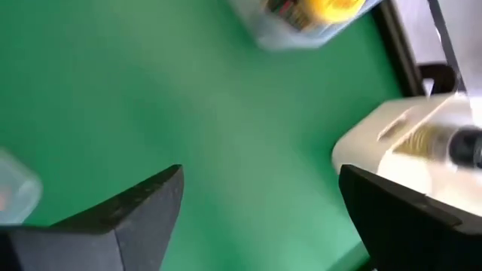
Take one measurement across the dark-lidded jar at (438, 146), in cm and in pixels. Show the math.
True size ~ 4.0 cm
Endpoints: (438, 160), (440, 124)
Size in pixels = sqrt((440 - 438)**2 + (160 - 124)**2) = 36 px
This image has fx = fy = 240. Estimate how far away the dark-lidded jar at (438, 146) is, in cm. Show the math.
Depth = focal length * true size / size in pixels = 240 * 4.0 / 36 = 26.7 cm
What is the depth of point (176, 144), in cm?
26.1
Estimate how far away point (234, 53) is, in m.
0.265
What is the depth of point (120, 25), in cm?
23.0
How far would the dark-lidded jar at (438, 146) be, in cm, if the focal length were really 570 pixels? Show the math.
Depth = focal length * true size / size in pixels = 570 * 4.0 / 36 = 63.3 cm
